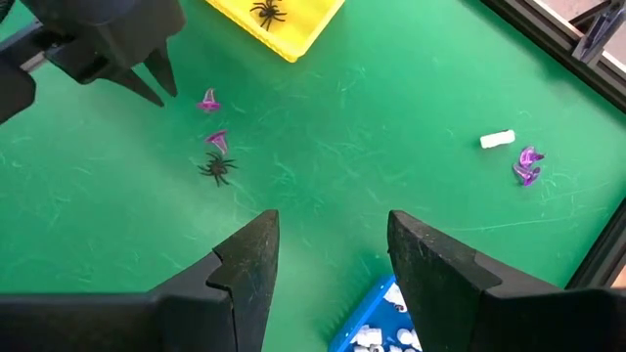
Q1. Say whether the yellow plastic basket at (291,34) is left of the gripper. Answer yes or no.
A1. Yes.

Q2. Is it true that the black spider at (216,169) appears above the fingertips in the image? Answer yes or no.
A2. Yes.

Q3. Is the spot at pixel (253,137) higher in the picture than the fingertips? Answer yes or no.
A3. Yes.

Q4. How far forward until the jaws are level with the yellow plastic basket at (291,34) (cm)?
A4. Close to 23.9 centimetres.

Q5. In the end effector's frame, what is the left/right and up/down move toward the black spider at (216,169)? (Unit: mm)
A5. You'd move 100 millimetres left and 46 millimetres down.

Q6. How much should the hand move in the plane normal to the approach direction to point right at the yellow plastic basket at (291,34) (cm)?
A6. Move 3.0 centimetres left and 7.4 centimetres up.

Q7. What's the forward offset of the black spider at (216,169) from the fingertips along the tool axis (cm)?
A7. That'd be 18.7 centimetres.

